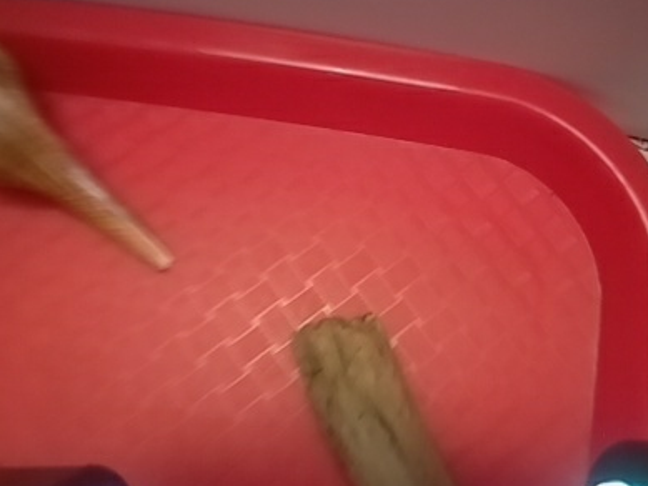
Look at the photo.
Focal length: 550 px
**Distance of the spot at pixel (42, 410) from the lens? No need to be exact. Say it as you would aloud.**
one hundred thirty-six millimetres

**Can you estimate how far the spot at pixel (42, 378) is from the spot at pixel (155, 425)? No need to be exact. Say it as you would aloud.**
thirty-two millimetres

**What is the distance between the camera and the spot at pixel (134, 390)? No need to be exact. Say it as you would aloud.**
one hundred thirty-nine millimetres

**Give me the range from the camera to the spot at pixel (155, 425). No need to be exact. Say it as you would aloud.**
one hundred thirty-seven millimetres

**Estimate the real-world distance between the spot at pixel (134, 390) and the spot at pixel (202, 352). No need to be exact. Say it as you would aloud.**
twenty millimetres

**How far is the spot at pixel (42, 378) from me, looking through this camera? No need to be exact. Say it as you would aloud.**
one hundred thirty-eight millimetres

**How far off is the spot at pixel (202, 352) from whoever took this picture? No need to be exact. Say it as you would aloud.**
one hundred forty-two millimetres

